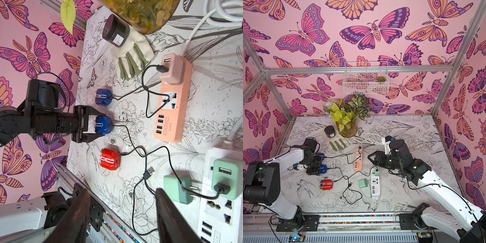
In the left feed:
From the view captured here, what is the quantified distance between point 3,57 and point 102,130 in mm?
524

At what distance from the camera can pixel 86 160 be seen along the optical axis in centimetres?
55.2

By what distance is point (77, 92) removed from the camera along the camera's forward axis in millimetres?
681

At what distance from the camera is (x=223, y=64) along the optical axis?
0.24 metres

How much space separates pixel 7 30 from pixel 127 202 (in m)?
0.77

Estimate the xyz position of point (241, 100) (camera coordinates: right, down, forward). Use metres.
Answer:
(0.194, -0.032, 0.220)

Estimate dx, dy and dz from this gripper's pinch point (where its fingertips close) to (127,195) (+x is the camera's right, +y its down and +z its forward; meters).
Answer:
(0.015, 0.138, 0.280)

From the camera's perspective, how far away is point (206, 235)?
0.698ft

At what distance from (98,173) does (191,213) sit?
0.31 meters

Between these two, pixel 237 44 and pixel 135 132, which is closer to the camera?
pixel 237 44

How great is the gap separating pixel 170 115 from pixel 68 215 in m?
0.24

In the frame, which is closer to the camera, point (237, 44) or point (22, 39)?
point (237, 44)

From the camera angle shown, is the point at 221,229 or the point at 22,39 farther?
the point at 22,39

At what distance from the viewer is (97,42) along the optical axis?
0.59m

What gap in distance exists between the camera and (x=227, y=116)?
0.759 ft

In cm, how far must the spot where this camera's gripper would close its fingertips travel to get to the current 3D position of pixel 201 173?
21.7

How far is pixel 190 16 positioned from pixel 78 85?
53.1cm

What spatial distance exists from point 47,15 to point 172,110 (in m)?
0.75

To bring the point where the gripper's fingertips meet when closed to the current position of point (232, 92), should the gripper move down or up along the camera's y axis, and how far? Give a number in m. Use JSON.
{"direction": "up", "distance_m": 0.095}

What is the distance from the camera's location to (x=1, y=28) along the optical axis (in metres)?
0.55

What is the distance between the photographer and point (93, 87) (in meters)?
0.57

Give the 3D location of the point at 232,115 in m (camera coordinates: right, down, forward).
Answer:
(0.184, -0.008, 0.227)

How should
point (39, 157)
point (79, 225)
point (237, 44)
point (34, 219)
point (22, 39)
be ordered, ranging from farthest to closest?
1. point (39, 157)
2. point (22, 39)
3. point (34, 219)
4. point (237, 44)
5. point (79, 225)

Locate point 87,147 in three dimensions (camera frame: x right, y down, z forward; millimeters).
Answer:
(-142, 96, 559)

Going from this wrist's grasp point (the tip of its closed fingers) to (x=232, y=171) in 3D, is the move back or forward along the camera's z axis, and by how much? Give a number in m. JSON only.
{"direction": "forward", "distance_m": 0.066}

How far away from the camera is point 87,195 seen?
94mm

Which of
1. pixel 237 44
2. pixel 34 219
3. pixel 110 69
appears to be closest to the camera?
pixel 237 44
